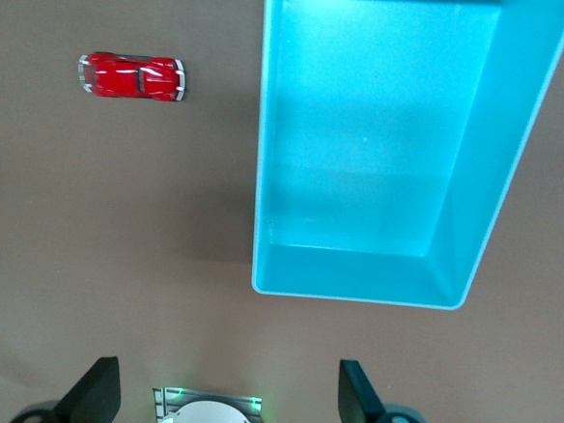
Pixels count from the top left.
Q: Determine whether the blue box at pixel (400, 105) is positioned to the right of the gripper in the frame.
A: yes
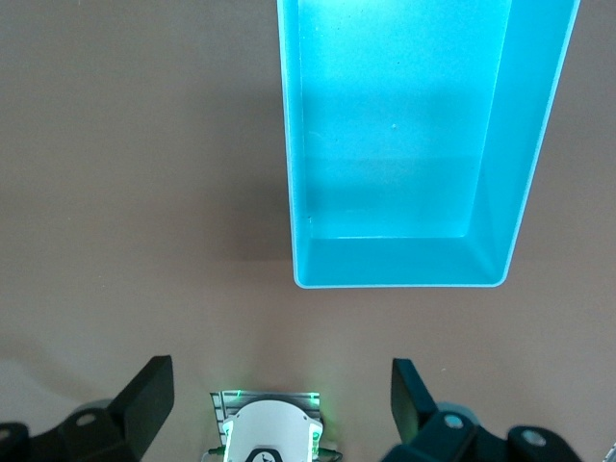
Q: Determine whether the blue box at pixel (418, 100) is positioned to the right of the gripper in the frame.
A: yes
